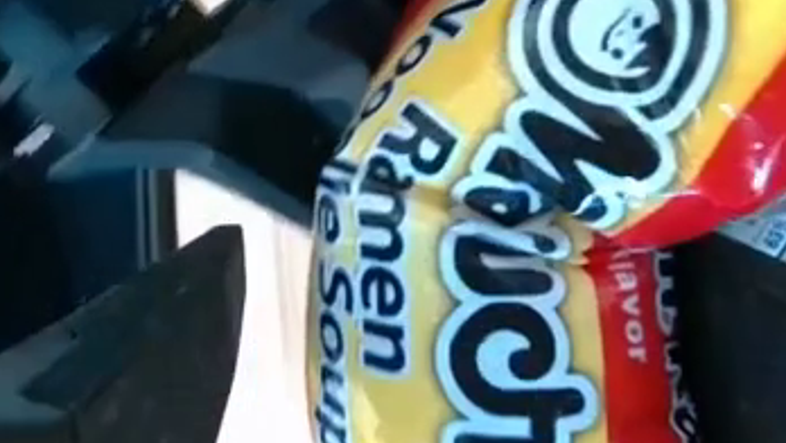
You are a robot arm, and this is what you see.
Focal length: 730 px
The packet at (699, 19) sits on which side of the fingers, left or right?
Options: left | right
right
